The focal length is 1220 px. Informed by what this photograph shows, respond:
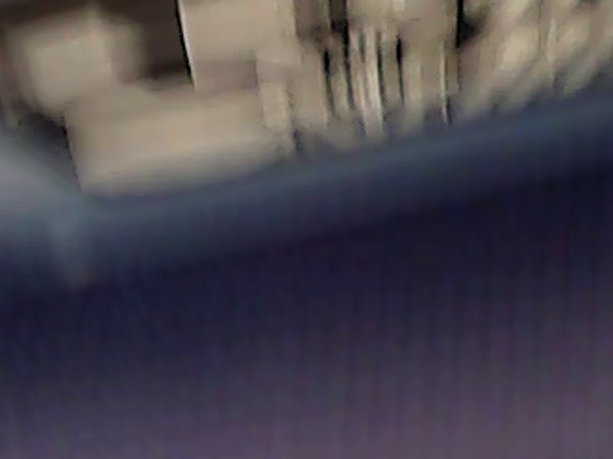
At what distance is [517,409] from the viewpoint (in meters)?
0.388

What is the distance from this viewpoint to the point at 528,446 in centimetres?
38.7

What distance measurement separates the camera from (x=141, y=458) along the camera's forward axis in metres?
0.399

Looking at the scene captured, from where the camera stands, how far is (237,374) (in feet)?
1.301

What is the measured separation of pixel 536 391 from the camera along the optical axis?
387 mm

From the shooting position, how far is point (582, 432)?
385 mm

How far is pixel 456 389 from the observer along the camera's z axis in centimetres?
39.0
